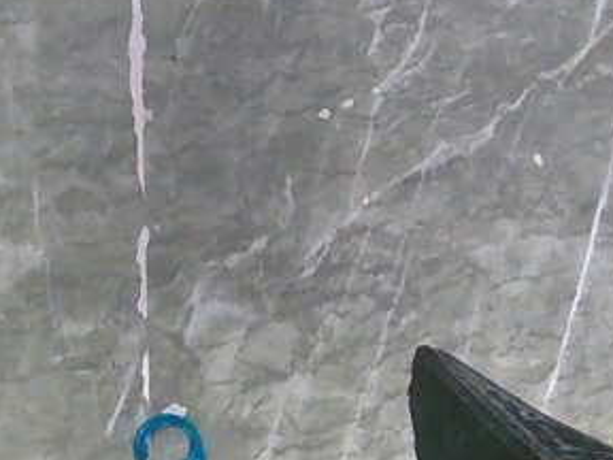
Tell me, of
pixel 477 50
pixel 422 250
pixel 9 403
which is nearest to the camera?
pixel 9 403

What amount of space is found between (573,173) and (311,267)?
123 millimetres

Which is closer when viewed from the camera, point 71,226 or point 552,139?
point 71,226

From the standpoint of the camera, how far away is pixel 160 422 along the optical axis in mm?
268

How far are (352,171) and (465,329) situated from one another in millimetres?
74

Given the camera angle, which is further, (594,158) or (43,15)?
(594,158)

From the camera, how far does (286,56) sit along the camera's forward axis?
31.1 centimetres

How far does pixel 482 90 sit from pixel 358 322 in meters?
0.108

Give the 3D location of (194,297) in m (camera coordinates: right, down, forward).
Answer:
(-0.039, 0.023, 0.285)

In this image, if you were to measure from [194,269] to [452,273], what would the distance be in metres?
0.101

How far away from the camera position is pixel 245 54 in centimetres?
30.5

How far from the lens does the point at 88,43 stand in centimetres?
28.3

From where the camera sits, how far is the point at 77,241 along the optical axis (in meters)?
0.272

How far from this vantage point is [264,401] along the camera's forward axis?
28.9cm

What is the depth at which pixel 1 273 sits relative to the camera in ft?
0.858

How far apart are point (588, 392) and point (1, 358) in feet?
0.741

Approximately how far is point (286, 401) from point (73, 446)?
2.95 inches

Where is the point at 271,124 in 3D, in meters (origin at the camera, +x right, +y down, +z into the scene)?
(-0.013, -0.038, 0.305)

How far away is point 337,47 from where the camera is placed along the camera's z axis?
0.319 meters

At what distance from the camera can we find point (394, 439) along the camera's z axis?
1.001 ft

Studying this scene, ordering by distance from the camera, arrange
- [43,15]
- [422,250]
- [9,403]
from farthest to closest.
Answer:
[422,250], [43,15], [9,403]

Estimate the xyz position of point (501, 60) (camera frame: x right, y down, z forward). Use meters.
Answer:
(0.078, -0.068, 0.346)

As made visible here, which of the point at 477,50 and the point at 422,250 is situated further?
the point at 477,50
